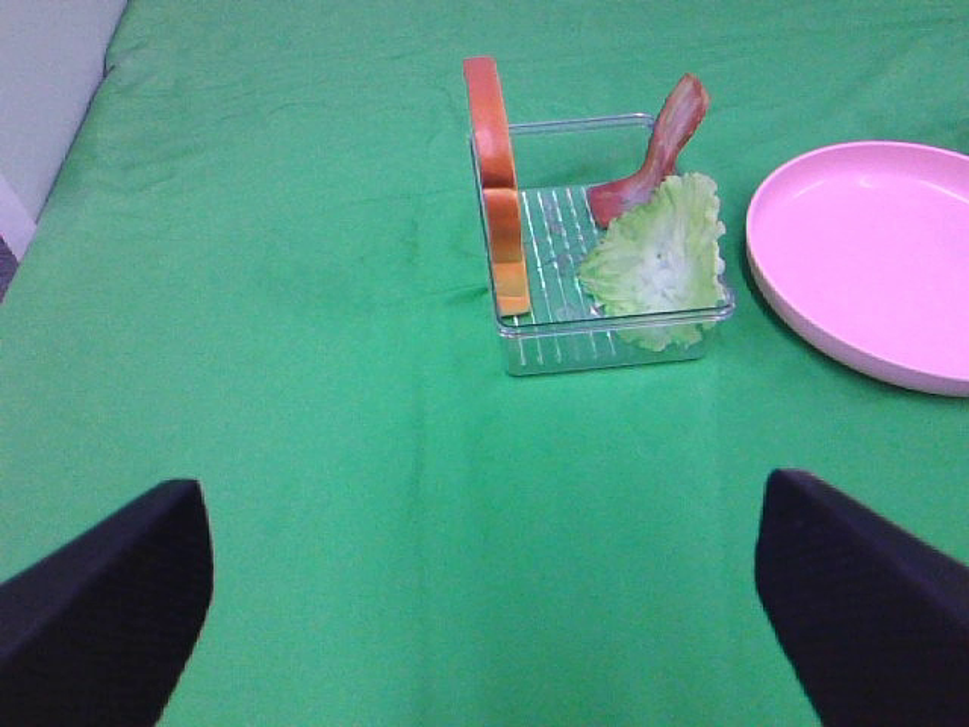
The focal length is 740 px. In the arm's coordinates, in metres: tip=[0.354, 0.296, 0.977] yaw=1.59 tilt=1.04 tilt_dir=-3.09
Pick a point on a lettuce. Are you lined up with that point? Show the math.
Lettuce: pixel (654, 264)
Going straight down, the gripper lands: below the image
Offset right in the image ≈ 0.106 m
Offset up in the image ≈ 0.282 m
Image right, in the arm's axes = (cos(yaw), sin(yaw)) = (cos(1.59), sin(1.59)) = (-0.019, 1.000)
Image up, in the arm's axes = (-sin(yaw), cos(yaw)) = (-1.000, -0.019)
Move = offset right × image right + offset up × image up = 0.106 × (-0.019, 1.000) + 0.282 × (-1.000, -0.019) = (-0.284, 0.101) m
Goal = tip + move = (0.354, 0.296) + (-0.284, 0.101) = (0.070, 0.397) m
Length of the move = √((-0.284)² + 0.101²) = 0.301 m
Lined up (within 0.02 m)? 0.301 ≥ 0.02, so no
